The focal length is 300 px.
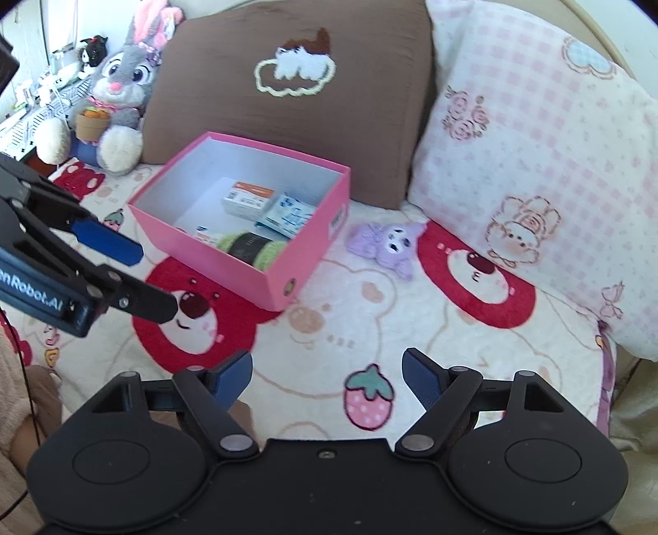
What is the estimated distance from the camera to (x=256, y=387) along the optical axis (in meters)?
0.358

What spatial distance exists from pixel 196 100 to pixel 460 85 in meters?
0.481

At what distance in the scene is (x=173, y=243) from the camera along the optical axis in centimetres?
41.0

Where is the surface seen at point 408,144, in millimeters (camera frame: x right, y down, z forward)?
(129, -217, 429)

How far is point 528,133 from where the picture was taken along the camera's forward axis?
297 mm

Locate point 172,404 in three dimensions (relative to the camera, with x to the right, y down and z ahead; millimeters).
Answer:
(-48, 37, 81)

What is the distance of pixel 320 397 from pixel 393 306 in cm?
15.8

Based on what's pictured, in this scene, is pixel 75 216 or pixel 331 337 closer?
pixel 75 216

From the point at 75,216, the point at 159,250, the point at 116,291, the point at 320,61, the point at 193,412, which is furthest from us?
the point at 159,250

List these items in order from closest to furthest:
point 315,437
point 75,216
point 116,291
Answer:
1. point 116,291
2. point 75,216
3. point 315,437

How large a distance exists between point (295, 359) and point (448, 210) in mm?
322

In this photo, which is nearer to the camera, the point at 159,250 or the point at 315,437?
the point at 315,437

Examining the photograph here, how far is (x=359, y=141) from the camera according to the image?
42.5 centimetres

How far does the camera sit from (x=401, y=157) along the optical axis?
0.438 metres

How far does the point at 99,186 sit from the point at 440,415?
32.50 inches

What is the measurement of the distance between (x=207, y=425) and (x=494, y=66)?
17.22 inches

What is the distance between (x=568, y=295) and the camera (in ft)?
1.296

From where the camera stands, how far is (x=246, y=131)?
48.5 cm

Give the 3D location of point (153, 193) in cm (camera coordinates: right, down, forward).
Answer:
(-28.6, -15.1, 43.5)

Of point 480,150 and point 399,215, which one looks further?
point 399,215

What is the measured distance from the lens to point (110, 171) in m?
0.568

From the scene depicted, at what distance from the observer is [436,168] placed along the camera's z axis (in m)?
0.419

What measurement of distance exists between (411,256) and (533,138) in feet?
0.847
